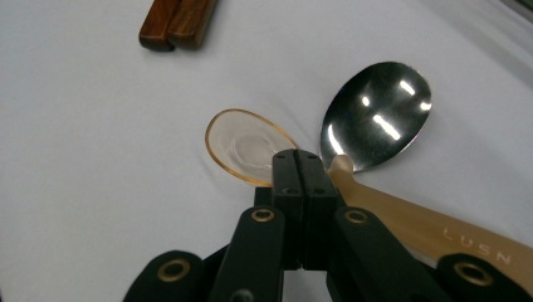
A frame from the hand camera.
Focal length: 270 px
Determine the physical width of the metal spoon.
approx. 43 millimetres

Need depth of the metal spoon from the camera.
approx. 112 millimetres

